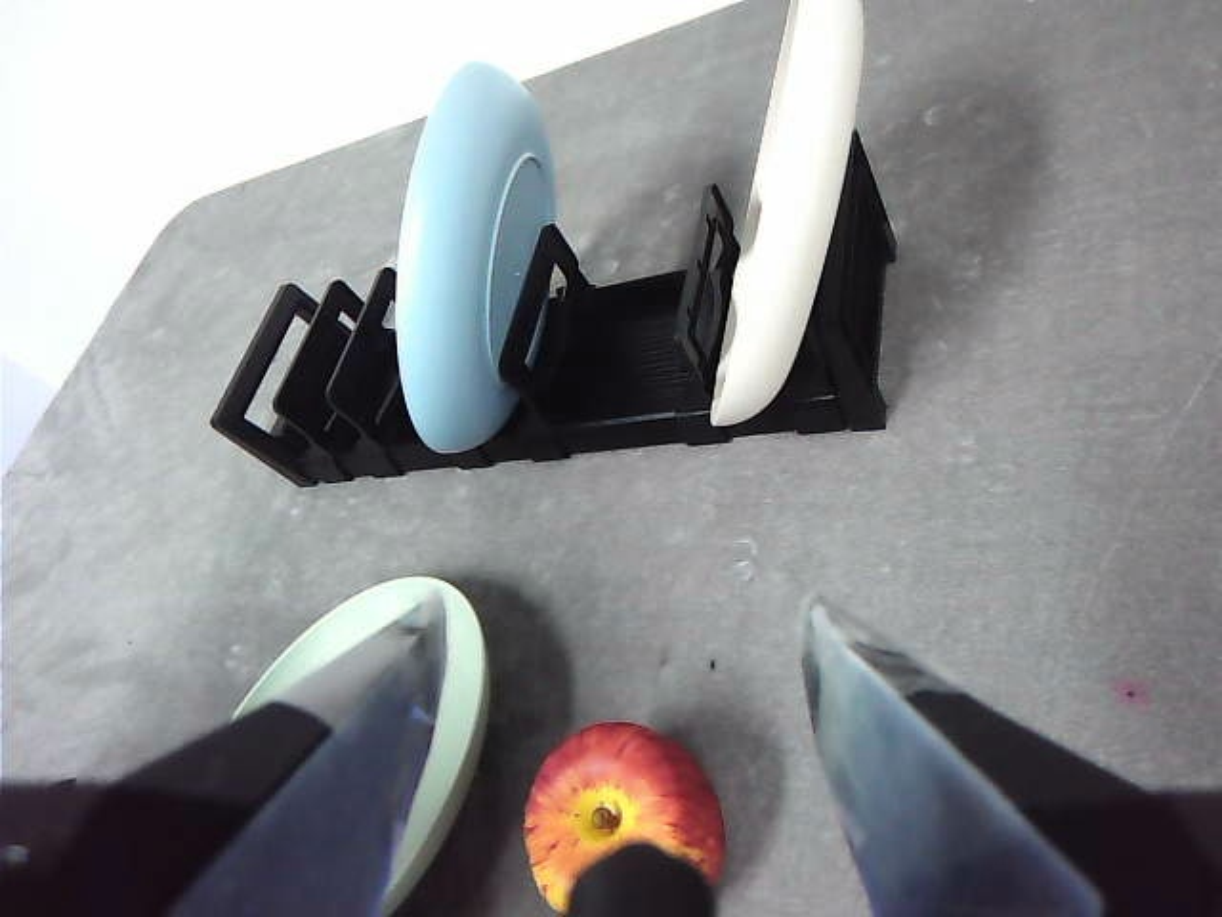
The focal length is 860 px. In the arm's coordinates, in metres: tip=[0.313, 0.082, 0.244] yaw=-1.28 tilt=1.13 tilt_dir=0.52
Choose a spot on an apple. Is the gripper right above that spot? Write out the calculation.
Apple: pixel (621, 822)
Going straight down, the gripper lands: below the picture
Gap right in the picture ≈ -0.085 m
Gap up in the picture ≈ 0.035 m
Picture right, in the arm's axes = (cos(yaw), sin(yaw)) = (cos(-1.28), sin(-1.28)) = (0.287, -0.958)
Picture up, in the arm's axes = (-sin(yaw), cos(yaw)) = (0.958, 0.287)
Move = gap right × picture right + gap up × picture up = -0.085 × (0.287, -0.958) + 0.035 × (0.958, 0.287) = (0.009, 0.091) m
Target = tip + move = (0.313, 0.082) + (0.009, 0.091) = (0.322, 0.173) m
Length of the move = √(0.009² + 0.091²) = 0.091 m
Lined up (within 0.02 m)? 0.091 ≥ 0.02, so no
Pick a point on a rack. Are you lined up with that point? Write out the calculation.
Rack: pixel (631, 373)
Going straight down, the gripper lands: below the picture
Gap right in the picture ≈ -0.093 m
Gap up in the picture ≈ 0.292 m
Picture right, in the arm's axes = (cos(yaw), sin(yaw)) = (cos(-1.28), sin(-1.28)) = (0.287, -0.958)
Picture up, in the arm's axes = (-sin(yaw), cos(yaw)) = (0.958, 0.287)
Move = gap right × picture right + gap up × picture up = -0.093 × (0.287, -0.958) + 0.292 × (0.958, 0.287) = (0.253, 0.173) m
Target = tip + move = (0.313, 0.082) + (0.253, 0.173) = (0.566, 0.255) m
Length of the move = √(0.253² + 0.173²) = 0.306 m
Lined up (within 0.02 m)? 0.306 ≥ 0.02, so no
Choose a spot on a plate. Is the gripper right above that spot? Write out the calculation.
Plate: pixel (464, 726)
Going straight down, the gripper lands: below the picture
Gap right in the picture ≈ -0.183 m
Gap up in the picture ≈ 0.101 m
Picture right, in the arm's axes = (cos(yaw), sin(yaw)) = (cos(-1.28), sin(-1.28)) = (0.287, -0.958)
Picture up, in the arm's axes = (-sin(yaw), cos(yaw)) = (0.958, 0.287)
Move = gap right × picture right + gap up × picture up = -0.183 × (0.287, -0.958) + 0.101 × (0.958, 0.287) = (0.044, 0.204) m
Target = tip + move = (0.313, 0.082) + (0.044, 0.204) = (0.357, 0.286) m
Length of the move = √(0.044² + 0.204²) = 0.209 m
Lined up (within 0.02 m)? 0.209 ≥ 0.02, so no
